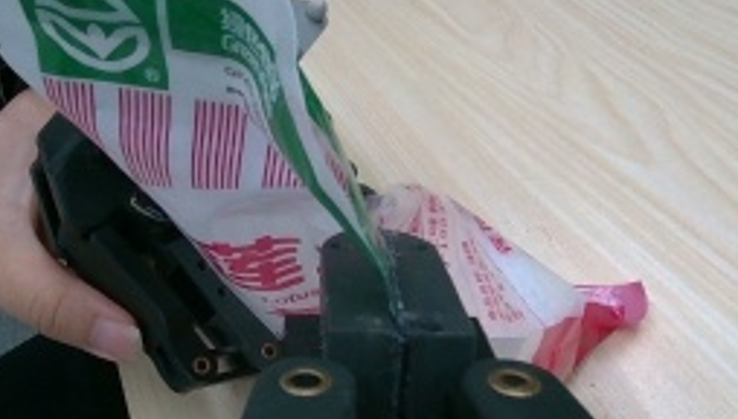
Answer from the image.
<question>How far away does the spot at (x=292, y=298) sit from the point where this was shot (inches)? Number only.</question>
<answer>5.7</answer>
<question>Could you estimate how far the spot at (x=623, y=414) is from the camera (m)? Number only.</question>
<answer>0.212</answer>
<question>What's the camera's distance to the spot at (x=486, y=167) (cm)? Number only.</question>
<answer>29.3</answer>
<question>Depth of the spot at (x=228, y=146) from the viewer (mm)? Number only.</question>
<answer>104</answer>
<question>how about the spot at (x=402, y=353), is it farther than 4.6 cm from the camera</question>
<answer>Yes.</answer>
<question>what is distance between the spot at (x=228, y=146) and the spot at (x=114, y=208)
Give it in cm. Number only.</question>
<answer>8.9</answer>
